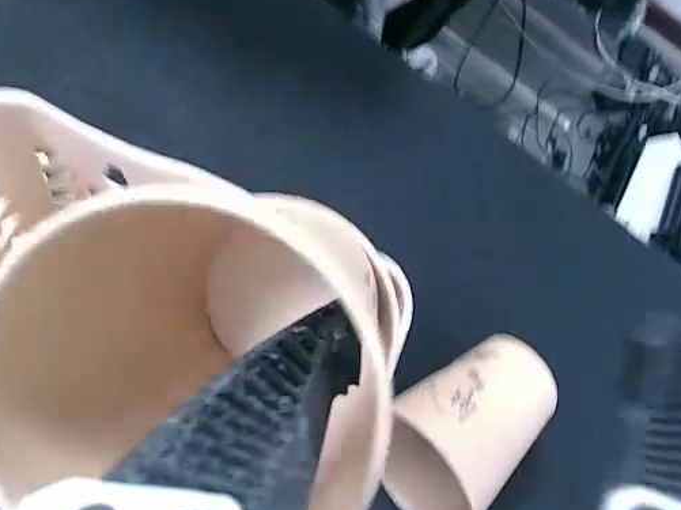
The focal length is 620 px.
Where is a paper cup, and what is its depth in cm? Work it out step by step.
Pixel: (470, 419)
Endpoints: (403, 393), (516, 464)
Size in pixels = √((516 - 403)² + (464 - 393)²) = 133 px
Physical size ≈ 6.6 cm
Depth = focal length · physical size / size in pixels = 620 · 6.6 / 133 = 30.8 cm
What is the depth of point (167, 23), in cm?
39.7
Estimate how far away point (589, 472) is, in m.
0.375
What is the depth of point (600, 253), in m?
0.444
